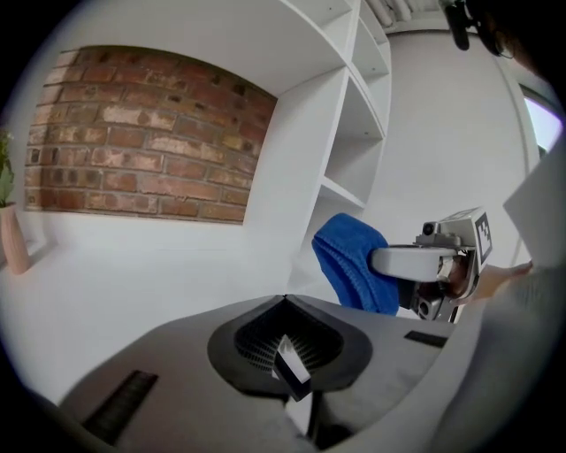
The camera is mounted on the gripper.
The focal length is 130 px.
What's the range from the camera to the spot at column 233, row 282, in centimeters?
26.4

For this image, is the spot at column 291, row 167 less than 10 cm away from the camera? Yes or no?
No.

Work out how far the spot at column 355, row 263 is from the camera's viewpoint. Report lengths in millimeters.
115

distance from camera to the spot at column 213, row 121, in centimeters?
30.9

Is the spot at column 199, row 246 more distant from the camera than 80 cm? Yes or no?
No.

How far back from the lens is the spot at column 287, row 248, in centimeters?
24.6

